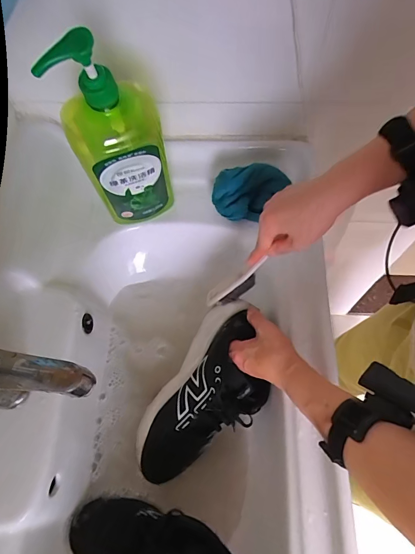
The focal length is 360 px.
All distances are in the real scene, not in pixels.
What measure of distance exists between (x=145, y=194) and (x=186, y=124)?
0.160 meters

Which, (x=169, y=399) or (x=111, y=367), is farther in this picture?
(x=111, y=367)

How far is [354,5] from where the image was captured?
39.8 centimetres

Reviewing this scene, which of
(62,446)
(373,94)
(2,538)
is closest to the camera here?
(2,538)

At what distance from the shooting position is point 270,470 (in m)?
0.494

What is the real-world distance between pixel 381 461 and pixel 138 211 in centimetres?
44.1

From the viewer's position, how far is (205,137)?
60.7cm

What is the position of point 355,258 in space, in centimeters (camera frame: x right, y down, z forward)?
(44.6, -5.6, 107.2)

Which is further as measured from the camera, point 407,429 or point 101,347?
point 101,347

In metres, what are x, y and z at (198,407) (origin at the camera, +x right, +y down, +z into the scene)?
(-0.011, 0.169, 0.461)

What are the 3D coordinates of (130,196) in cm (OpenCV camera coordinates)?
(-10.9, -11.3, 50.1)

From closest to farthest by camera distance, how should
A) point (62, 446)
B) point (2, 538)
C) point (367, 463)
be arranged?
1. point (367, 463)
2. point (2, 538)
3. point (62, 446)

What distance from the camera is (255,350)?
0.434 meters

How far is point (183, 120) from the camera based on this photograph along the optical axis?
1.905 feet

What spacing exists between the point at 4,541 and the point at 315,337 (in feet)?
1.456

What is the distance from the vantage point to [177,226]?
23.38 inches

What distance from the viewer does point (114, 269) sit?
0.608 m

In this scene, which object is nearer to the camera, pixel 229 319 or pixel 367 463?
pixel 367 463

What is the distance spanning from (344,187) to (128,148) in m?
0.243

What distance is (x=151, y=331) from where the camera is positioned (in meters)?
0.593

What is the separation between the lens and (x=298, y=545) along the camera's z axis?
39.0 cm

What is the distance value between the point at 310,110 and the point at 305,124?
0.089 ft

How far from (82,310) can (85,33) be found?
0.337 m
